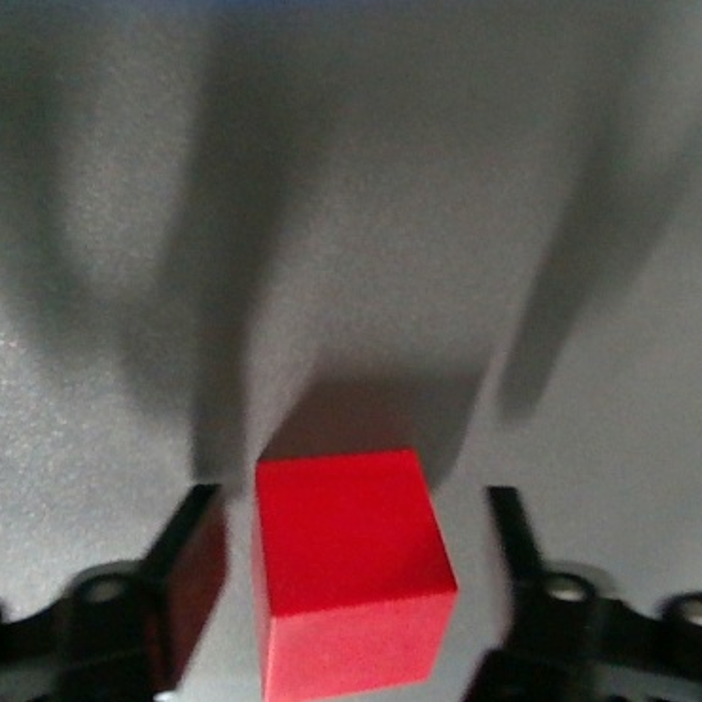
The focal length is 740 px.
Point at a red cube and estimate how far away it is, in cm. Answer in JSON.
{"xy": [351, 564], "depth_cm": 13.7}
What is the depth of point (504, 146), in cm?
12.0
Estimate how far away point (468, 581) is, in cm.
20.3
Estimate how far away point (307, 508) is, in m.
0.145
